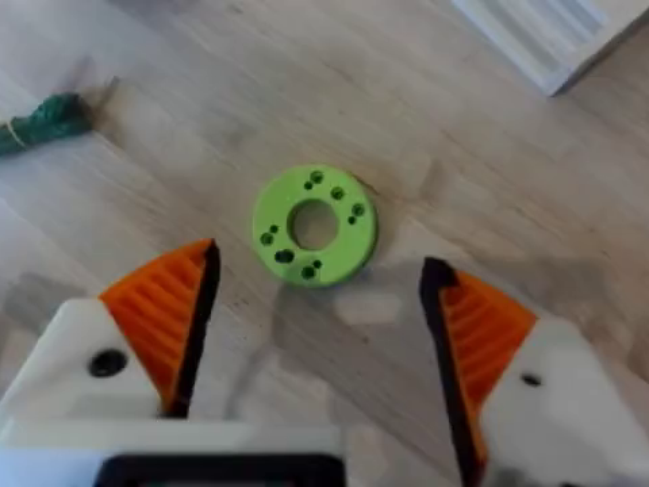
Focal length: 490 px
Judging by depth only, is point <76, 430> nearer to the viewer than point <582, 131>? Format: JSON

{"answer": true}

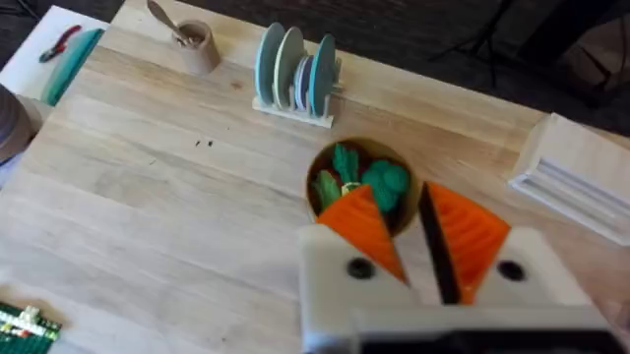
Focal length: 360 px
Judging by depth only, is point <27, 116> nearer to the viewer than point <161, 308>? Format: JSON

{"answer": false}

